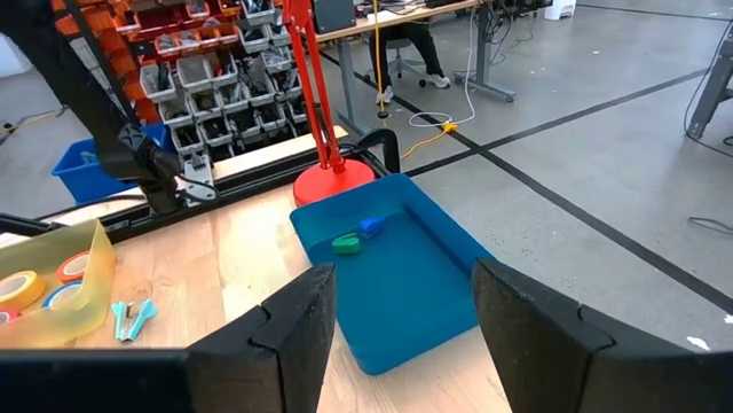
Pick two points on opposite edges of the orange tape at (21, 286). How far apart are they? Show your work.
Actual size ≈ 5.6 cm
Edges: (22, 271), (22, 308)
Size in the image = 308 - 271 = 37 px
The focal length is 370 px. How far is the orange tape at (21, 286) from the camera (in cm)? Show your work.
Depth = focal length × actual size / size in the image = 370 × 5.6 / 37 = 56.0 cm
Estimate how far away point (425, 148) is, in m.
2.504
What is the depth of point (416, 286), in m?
0.479
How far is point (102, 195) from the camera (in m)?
2.117
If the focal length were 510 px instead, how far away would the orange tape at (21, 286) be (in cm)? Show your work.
Depth = focal length × actual size / size in the image = 510 × 5.6 / 37 = 77.2 cm
